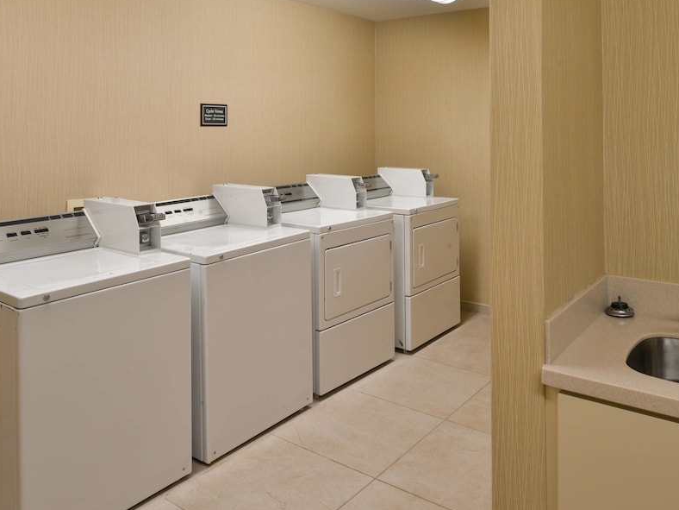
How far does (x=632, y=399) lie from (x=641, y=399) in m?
0.02

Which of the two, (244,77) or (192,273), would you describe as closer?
(192,273)

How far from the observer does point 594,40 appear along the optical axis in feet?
6.10

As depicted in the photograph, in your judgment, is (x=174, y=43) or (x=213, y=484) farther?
(x=174, y=43)

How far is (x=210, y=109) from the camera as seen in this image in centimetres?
363

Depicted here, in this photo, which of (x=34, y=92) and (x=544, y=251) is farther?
(x=34, y=92)

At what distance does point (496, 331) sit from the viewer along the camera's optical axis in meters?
1.60

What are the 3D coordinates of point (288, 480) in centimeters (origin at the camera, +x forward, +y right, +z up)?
(258, -22, -97)

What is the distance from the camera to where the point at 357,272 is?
3497 mm

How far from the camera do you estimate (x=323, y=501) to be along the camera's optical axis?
2.42m

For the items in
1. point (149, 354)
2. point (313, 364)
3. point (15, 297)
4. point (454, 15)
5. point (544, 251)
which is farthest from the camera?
point (454, 15)

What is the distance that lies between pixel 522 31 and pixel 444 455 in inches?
77.1

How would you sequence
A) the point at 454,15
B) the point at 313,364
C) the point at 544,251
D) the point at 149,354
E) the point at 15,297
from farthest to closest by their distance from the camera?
the point at 454,15 → the point at 313,364 → the point at 149,354 → the point at 15,297 → the point at 544,251

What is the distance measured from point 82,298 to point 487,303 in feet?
11.0

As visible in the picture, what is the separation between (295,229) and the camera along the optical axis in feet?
10.4

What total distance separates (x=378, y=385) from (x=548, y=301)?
211 centimetres

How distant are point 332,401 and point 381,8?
9.47 ft

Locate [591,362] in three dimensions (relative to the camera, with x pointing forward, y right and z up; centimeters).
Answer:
(154, 67, -28)

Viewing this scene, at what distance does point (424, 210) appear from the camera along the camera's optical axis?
3977 millimetres

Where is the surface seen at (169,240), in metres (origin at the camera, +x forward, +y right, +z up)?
(3.03, -0.86, 0.07)

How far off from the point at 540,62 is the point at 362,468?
75.3 inches

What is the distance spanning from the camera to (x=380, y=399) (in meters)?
3.34

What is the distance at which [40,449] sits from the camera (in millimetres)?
2086
